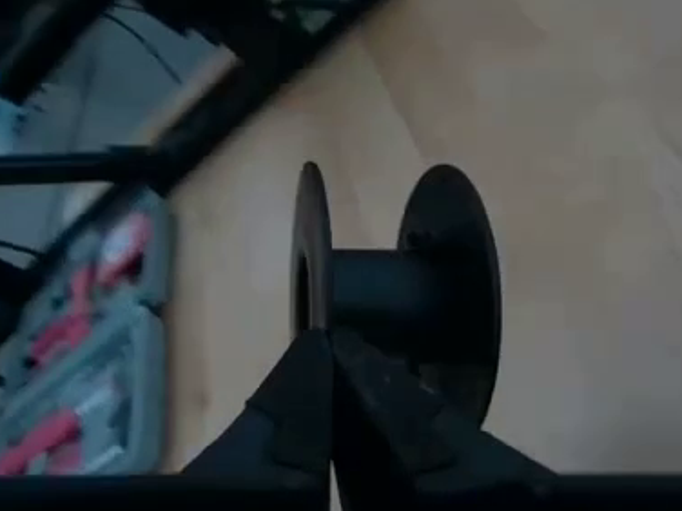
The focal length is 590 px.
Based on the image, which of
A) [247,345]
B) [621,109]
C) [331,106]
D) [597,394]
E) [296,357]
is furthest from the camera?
[331,106]

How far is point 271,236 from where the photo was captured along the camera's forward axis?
0.38 m

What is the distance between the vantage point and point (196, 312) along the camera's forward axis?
393 mm

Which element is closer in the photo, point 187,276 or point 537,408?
point 537,408

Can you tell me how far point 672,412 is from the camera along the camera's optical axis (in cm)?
19.3

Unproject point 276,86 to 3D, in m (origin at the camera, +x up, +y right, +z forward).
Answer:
(0.138, -0.053, 0.474)

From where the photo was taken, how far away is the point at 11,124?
469.2 cm

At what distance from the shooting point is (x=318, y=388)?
7.9 cm

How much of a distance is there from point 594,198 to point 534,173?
3.3cm

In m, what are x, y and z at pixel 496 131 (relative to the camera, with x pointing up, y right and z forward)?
(0.062, 0.076, 0.303)

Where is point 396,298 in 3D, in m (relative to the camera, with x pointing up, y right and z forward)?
(-0.010, 0.012, 0.141)

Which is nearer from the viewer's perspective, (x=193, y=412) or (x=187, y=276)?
(x=193, y=412)

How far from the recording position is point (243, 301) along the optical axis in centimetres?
36.5

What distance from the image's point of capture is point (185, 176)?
1.678 feet

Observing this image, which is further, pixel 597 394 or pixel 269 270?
pixel 269 270

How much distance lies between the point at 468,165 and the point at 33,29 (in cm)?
77.3

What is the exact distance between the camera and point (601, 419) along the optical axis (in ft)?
0.67

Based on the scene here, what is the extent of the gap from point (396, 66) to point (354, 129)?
0.05 meters

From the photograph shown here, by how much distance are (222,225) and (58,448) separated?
7.69 inches

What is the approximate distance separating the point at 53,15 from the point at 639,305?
33.90 inches

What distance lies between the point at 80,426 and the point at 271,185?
211 millimetres

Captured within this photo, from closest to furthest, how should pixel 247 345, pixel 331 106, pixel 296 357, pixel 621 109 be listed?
1. pixel 296 357
2. pixel 621 109
3. pixel 247 345
4. pixel 331 106

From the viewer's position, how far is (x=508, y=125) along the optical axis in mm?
298
